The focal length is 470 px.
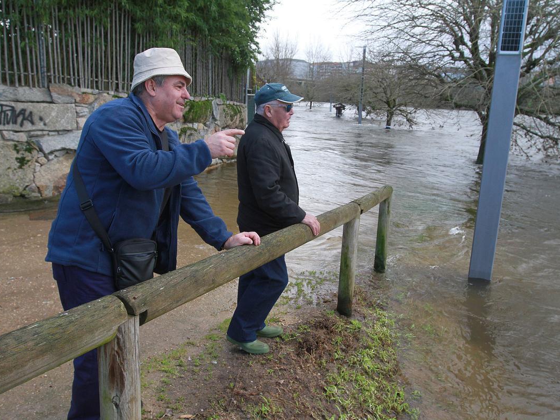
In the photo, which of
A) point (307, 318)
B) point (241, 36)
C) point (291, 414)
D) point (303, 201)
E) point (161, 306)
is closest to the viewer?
point (161, 306)

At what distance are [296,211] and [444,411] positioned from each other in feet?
5.15

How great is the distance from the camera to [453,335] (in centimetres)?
403

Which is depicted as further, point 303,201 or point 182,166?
point 303,201

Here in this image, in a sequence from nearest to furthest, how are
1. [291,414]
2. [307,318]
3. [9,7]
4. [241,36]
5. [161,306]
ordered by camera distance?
[161,306] < [291,414] < [307,318] < [9,7] < [241,36]

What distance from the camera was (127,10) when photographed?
295 inches

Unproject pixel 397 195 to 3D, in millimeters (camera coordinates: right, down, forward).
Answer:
(2587, -320, 10250)

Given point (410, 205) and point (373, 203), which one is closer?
point (373, 203)

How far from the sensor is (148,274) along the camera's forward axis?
2137 mm

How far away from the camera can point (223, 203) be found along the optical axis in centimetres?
779

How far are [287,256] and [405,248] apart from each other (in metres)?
1.84

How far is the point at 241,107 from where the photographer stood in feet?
42.5

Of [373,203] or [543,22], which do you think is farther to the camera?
[543,22]

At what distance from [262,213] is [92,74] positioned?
521cm

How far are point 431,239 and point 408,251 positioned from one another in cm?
86

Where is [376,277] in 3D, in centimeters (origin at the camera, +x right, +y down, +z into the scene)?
(108, 76, 520)

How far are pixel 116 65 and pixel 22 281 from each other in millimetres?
4518

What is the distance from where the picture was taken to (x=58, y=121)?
6438mm

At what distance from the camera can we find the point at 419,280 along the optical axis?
5.26 m

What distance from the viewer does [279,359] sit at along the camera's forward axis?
121 inches

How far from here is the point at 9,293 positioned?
3.91 meters

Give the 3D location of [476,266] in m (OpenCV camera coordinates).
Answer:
(2.23, 0.65, 5.24)

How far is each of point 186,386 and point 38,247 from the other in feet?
10.1
